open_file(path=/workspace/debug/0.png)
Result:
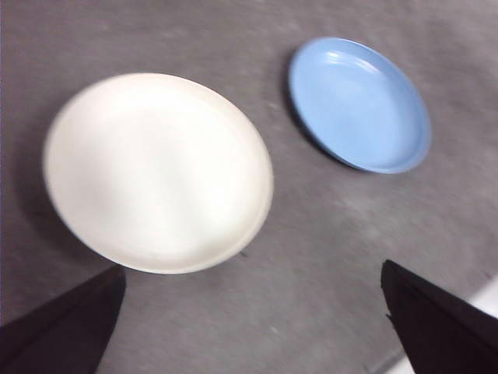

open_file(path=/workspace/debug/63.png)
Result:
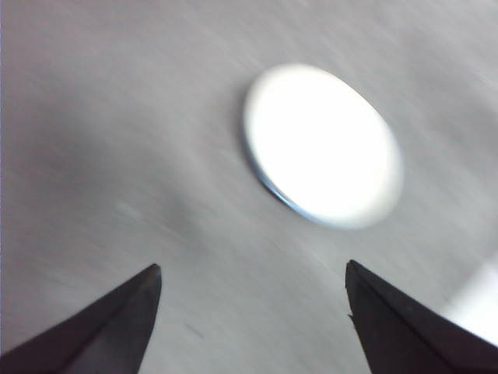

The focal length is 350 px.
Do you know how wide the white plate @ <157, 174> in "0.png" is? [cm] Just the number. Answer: 20.8
